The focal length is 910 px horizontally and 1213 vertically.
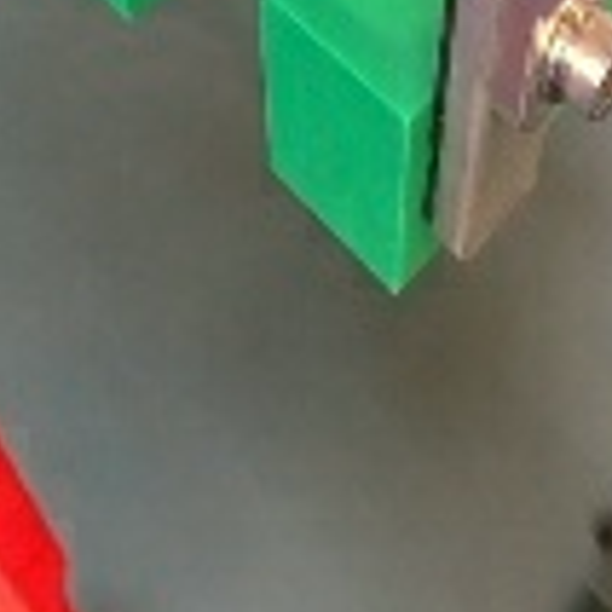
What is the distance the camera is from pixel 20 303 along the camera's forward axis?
0.787 ft

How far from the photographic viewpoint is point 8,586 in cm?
13.7

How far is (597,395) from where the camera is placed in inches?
8.65

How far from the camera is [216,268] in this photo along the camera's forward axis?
24.1 cm

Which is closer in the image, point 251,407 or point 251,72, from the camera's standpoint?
point 251,407

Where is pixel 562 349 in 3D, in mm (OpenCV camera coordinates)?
(65, 8, 225)

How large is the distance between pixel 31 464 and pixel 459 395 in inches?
4.13

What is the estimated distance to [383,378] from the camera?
0.225m

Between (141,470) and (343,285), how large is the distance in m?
0.062

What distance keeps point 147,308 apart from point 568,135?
122 millimetres

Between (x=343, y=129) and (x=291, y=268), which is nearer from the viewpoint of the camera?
(x=343, y=129)

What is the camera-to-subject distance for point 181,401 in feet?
0.740

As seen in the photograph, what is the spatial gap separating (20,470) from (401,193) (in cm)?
12.5

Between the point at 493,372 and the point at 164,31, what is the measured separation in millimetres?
128

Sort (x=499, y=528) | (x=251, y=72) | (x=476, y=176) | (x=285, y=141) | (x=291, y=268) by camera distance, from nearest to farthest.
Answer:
(x=476, y=176) < (x=285, y=141) < (x=499, y=528) < (x=291, y=268) < (x=251, y=72)

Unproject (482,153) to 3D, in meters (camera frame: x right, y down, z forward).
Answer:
(0.025, -0.017, 0.130)

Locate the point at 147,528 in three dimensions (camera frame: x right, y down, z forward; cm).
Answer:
(-3.7, 3.9, 21.3)

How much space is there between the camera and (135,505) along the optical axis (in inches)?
8.49

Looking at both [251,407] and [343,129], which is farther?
[251,407]

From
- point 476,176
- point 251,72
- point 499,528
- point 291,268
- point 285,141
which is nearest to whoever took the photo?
point 476,176

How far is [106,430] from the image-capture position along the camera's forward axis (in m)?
0.224

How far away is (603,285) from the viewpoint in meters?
0.232

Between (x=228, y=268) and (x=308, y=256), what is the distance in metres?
0.022
